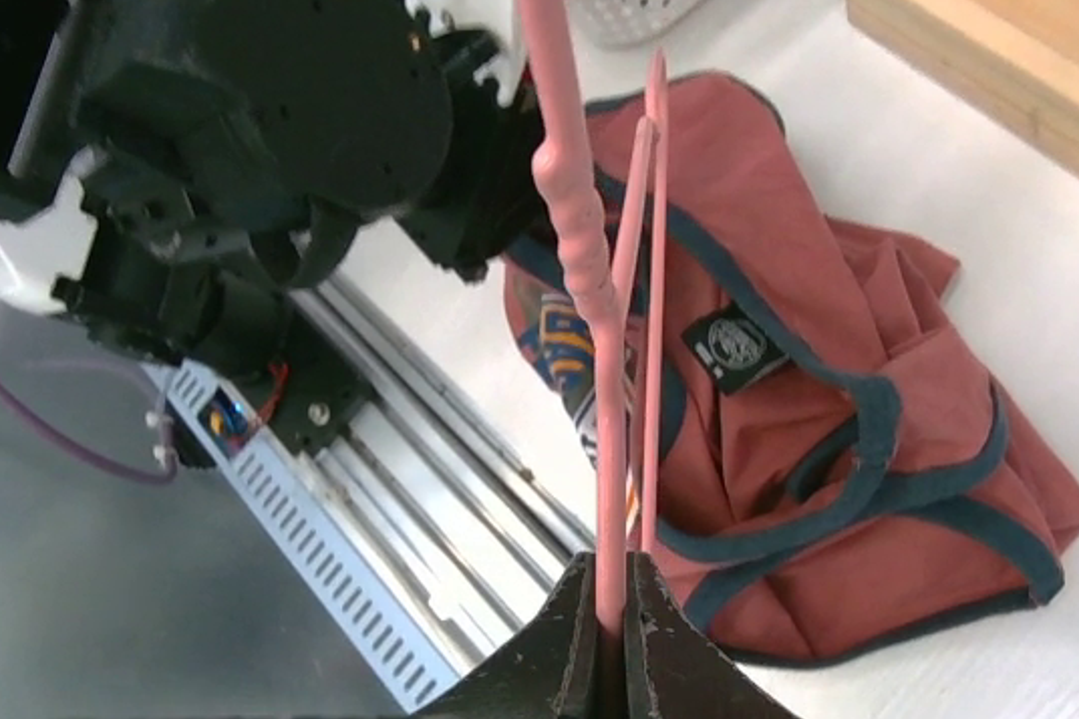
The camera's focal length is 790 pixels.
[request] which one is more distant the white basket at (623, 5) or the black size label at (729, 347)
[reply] white basket
